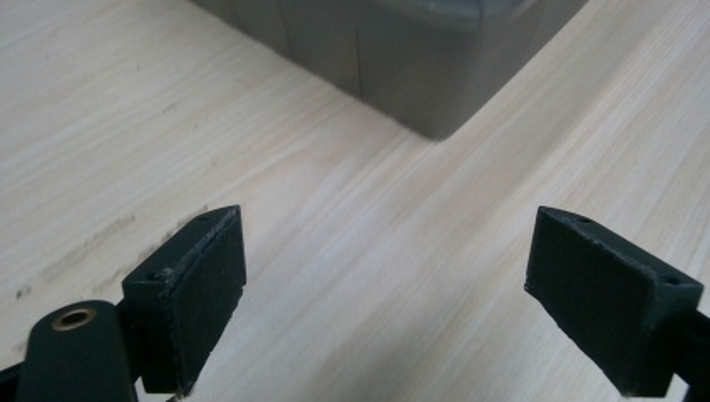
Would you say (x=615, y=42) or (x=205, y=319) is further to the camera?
(x=615, y=42)

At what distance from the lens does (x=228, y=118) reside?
21.4cm

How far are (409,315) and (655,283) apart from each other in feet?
0.323

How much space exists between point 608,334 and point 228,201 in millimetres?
162

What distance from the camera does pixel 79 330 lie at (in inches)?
2.24

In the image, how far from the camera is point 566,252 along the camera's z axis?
8.3 centimetres

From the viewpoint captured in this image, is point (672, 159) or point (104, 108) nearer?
point (672, 159)

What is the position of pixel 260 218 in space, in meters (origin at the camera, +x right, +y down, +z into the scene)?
(-0.046, 0.008, 0.177)

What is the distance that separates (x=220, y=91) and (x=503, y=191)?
17.7 centimetres

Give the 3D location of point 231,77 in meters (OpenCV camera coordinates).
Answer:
(-0.080, -0.080, 0.234)

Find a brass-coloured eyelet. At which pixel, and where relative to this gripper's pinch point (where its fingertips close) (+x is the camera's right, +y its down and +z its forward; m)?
(74,319), offset (-0.057, 0.013, -0.052)

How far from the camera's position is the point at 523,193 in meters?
0.180

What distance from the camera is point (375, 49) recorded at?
0.174m

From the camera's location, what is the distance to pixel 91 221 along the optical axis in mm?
179

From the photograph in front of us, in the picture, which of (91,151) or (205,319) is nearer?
(205,319)

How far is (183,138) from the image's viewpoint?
207 millimetres

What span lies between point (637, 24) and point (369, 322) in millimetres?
275

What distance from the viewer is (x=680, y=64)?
0.225 metres
